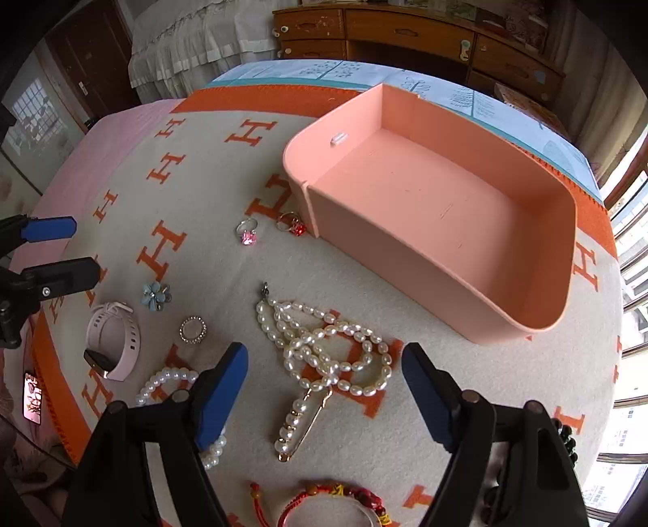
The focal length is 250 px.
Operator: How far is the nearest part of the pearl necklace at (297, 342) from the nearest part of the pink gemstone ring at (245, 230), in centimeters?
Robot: 3.3
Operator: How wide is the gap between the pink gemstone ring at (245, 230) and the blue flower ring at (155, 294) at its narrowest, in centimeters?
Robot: 6.3
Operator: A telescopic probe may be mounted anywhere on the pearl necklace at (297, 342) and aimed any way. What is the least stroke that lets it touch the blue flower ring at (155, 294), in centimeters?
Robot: 6.8
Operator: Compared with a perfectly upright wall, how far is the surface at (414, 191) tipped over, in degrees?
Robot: 89
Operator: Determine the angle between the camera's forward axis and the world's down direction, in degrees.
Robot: 26
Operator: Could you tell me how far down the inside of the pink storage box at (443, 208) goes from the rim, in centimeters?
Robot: 4.5
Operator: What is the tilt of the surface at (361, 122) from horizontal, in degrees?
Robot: 89
